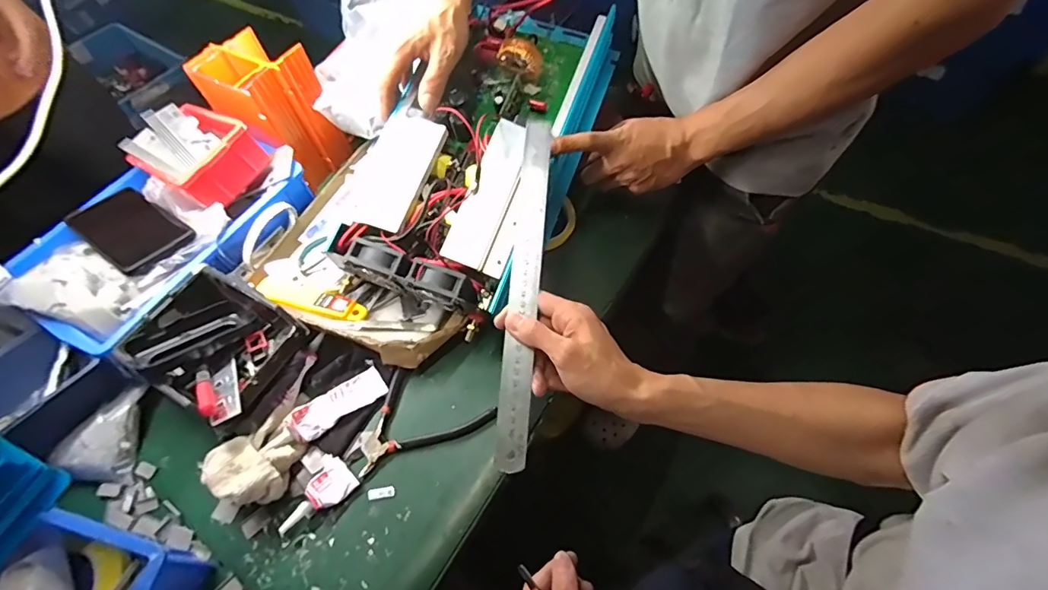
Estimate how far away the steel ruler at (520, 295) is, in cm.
43.2
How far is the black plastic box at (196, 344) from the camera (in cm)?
49.2
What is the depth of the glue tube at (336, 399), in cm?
49.3
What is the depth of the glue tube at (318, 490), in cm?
44.7
